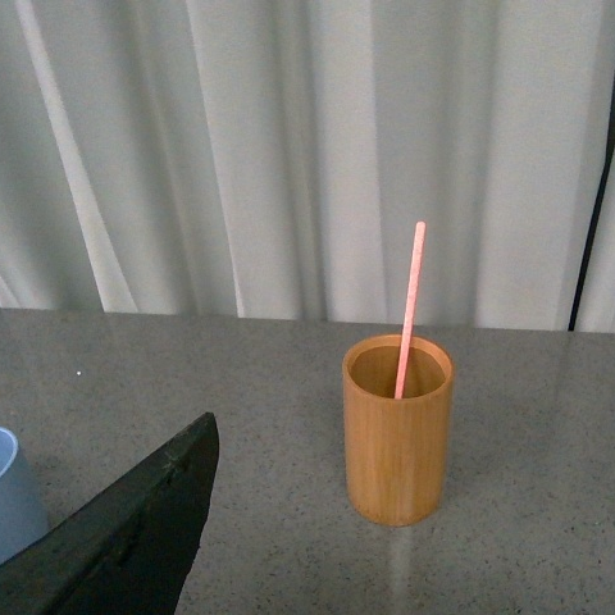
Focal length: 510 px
In this image, how far are the gripper's fingertips from the blue cup?
=> It's 35.5 centimeters.
